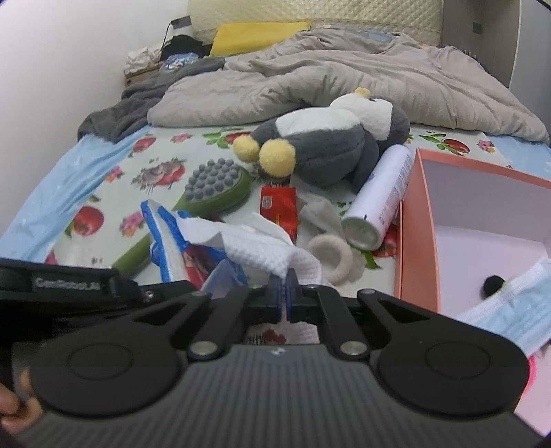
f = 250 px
Of the white tissue at pixel (262,246) and the white spray can at pixel (382,200), the one farther from the camera is the white spray can.
As the crow flies, the white spray can at pixel (382,200) to the red packet at pixel (279,207) is 13.5 cm.
Measured from the camera, the grey sock at pixel (319,214) is 29.7 cm away.
The difference in camera distance, pixel (441,179) minus the pink box at pixel (418,221), is 4.9 cm.
From the camera's viewpoint, the closer of the green massage brush at pixel (220,190) and the beige duvet at pixel (344,76) is the green massage brush.
The distance from the green massage brush at pixel (220,190) to the small black ball at pixel (492,284) is 39.7 cm.
